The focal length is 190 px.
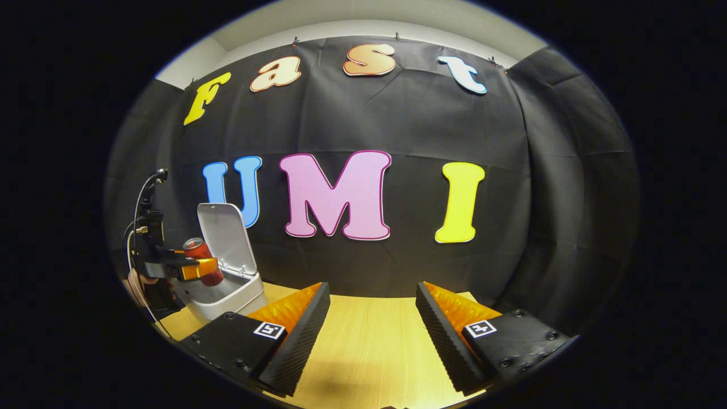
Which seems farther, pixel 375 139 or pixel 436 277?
pixel 436 277

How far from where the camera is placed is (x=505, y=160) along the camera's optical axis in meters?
0.503

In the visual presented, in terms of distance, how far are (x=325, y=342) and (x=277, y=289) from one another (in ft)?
1.311

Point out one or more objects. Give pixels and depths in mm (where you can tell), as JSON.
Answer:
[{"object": "bin", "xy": [227, 298], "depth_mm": 222}, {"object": "can", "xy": [201, 255]}]

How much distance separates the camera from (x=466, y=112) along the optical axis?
1.587 feet

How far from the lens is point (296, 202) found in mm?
553

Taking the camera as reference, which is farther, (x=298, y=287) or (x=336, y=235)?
(x=298, y=287)

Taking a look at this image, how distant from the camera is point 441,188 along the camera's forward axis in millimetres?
528

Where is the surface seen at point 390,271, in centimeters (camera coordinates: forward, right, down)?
(61.1, 8.6, 25.2)

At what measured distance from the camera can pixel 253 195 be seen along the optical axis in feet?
1.827

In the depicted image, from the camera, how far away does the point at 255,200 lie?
1.841ft

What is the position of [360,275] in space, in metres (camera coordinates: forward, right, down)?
(0.625, -0.023, 0.272)

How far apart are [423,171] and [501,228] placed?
1.327 feet

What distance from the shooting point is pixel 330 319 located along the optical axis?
1.719 feet

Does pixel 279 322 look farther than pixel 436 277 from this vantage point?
No

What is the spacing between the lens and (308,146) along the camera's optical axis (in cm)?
51.8

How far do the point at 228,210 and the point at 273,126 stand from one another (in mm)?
397

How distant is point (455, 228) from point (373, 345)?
1.650 feet
